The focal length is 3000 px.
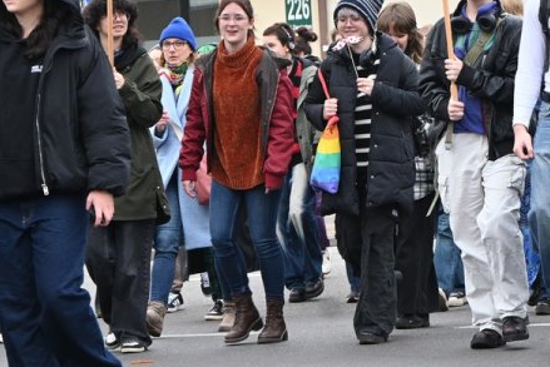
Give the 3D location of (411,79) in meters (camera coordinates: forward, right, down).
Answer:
(16.40, 0.75, -0.57)

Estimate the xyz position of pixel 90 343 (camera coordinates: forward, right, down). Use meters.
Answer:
(11.54, -0.71, 0.61)

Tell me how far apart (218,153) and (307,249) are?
4742 mm

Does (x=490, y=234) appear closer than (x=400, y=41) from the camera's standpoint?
Yes

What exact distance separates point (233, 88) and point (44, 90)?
586cm

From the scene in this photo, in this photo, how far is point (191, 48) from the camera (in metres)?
20.8

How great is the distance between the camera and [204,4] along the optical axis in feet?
179

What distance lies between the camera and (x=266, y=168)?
16730mm

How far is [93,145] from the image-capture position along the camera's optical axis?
37.4ft

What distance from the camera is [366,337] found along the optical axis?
16276 mm

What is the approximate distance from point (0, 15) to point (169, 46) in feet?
29.4

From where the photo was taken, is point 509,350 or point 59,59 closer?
point 59,59

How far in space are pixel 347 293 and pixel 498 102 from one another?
6616 mm

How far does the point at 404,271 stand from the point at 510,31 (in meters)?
2.12

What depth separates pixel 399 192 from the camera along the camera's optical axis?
16.1 m

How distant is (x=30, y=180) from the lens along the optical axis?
442 inches

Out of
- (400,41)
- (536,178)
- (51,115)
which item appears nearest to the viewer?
(51,115)

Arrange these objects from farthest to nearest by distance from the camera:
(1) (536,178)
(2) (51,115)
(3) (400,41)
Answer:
1. (3) (400,41)
2. (1) (536,178)
3. (2) (51,115)

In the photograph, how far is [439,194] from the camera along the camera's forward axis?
17.5m

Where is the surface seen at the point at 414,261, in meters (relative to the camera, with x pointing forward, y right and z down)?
(17.37, 0.80, 0.45)

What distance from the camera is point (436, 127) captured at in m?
16.4

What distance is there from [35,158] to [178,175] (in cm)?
908
